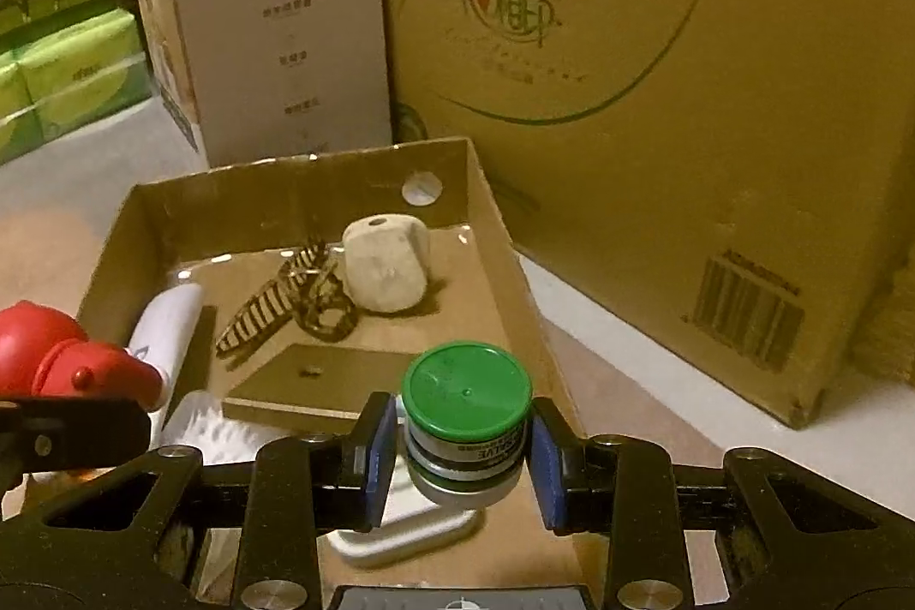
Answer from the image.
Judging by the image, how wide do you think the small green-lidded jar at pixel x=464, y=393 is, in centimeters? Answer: around 2.4 cm
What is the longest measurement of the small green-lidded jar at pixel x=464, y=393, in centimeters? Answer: around 3.6 cm
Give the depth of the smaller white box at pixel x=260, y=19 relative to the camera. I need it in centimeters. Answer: around 34.4 cm
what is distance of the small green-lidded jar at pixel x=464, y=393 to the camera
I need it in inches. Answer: around 5.1 in
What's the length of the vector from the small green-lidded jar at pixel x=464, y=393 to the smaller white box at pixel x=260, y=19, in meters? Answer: around 0.297 m
